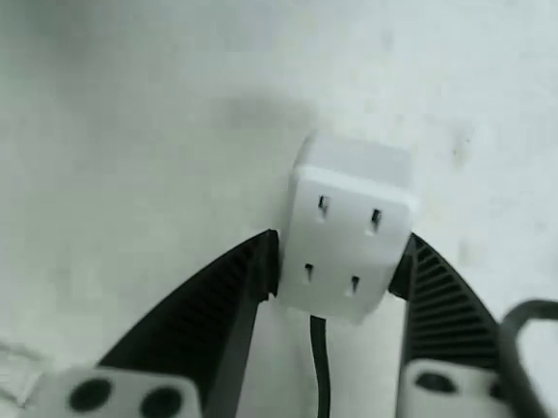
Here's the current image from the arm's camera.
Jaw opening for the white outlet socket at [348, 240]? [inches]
I'd say 1.3 inches.
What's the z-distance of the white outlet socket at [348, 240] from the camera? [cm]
11.8 centimetres or so.
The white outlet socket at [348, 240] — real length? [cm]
I'd guess 5.4 centimetres.
